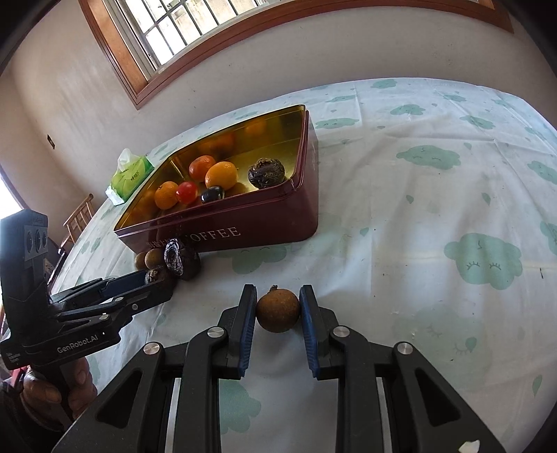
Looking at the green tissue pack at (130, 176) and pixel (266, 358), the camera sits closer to pixel (266, 358).
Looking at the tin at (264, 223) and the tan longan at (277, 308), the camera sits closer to the tan longan.
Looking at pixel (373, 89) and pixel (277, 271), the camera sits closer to pixel (277, 271).
